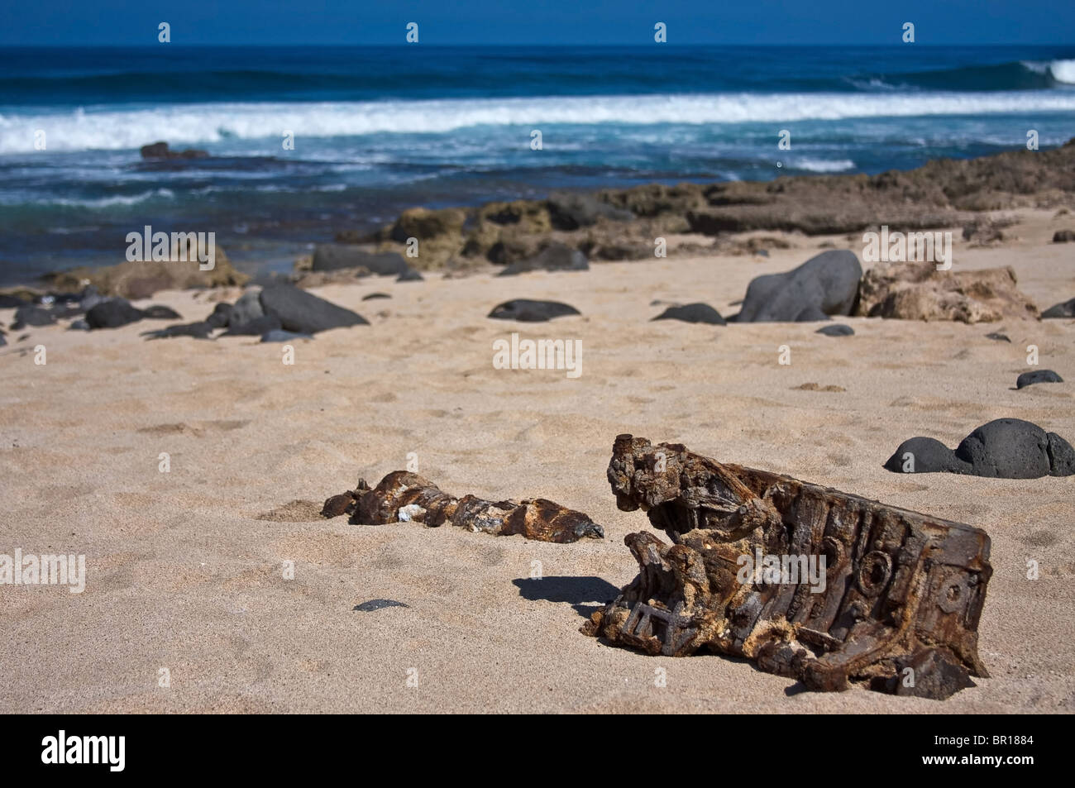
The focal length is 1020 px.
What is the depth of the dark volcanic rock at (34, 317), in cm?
895.3
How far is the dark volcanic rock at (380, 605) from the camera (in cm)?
310.5
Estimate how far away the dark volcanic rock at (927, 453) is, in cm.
417.6
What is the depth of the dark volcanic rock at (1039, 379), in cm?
552.0
